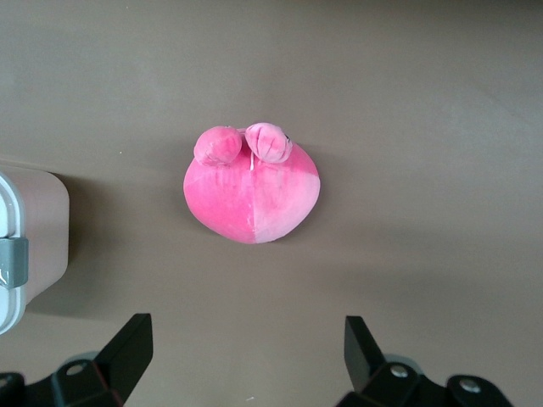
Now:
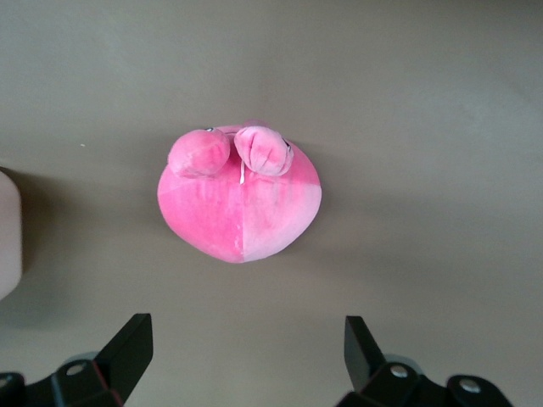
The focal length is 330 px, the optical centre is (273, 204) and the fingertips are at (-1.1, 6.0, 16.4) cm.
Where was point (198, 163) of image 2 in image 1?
[217, 150]
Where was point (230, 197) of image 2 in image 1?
[242, 181]
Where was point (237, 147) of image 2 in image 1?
[247, 140]
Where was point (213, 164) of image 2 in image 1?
[229, 152]
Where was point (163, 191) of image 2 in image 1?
[188, 182]
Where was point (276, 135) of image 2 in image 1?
[277, 128]
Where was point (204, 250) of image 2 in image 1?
[221, 232]
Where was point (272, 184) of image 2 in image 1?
[277, 171]
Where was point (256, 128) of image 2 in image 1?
[262, 124]
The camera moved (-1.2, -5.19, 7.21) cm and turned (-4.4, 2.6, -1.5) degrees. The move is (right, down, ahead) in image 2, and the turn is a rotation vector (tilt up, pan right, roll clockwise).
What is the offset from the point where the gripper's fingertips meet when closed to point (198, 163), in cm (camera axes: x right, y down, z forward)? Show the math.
Match in image 1: (217, 150)
Lens distortion: small
With the camera's turn undone = (217, 150) rotated by (4.4, -2.6, 1.5) degrees = (202, 121)
Parallax in y = 121 − 163 = -42 px
Pixels from centre = 121 − 204 = -83 px
Depth = (focal length × move down − pixels from centre × move ahead) ÷ parallax = (330 × (-5.19) − (-83) × 7.21) ÷ (-42) = (-1712.7 − (-598.43)) ÷ (-42) = -1114.27 ÷ (-42) = 26.5 cm
Right of the camera = (x − centre x) × depth ÷ focal length = (198 − 273) × 26.5 ÷ 330 = -6.0 cm
Down from the camera = (y − centre y) × depth ÷ focal length = (163 − 204) × 26.5 ÷ 330 = -3.3 cm
From the fingertips = (right, down, depth) − fingertips = (-6.0, -3.3, 26.5) − (-1.1, 6.0, 16.4) = (-4.9, -9.3, 10.1) cm
Between the fingers? no
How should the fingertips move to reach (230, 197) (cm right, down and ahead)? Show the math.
Match in image 1: (242, 181)
Lens distortion: small
With the camera's turn undone = (242, 181) rotated by (4.4, -2.6, 1.5) degrees = (227, 154)
Parallax in y = 154 − 197 = -43 px
Pixels from centre = 154 − 204 = -50 px
Depth = (focal length × move down − pixels from centre × move ahead) ÷ parallax = (330 × (-5.19) − (-50) × 7.21) ÷ (-43) = (-1712.7 − (-360.5)) ÷ (-43) = -1352.2 ÷ (-43) = 31.4 cm
Right of the camera = (x − centre x) × depth ÷ focal length = (230 − 273) × 31.4 ÷ 330 = -4.1 cm
Down from the camera = (y − centre y) × depth ÷ focal length = (197 − 204) × 31.4 ÷ 330 = -0.7 cm
From the fingertips = (right, down, depth) − fingertips = (-4.1, -0.7, 31.4) − (-1.1, 6.0, 16.4) = (-3.0, -6.7, 15.0) cm
Between the fingers? no
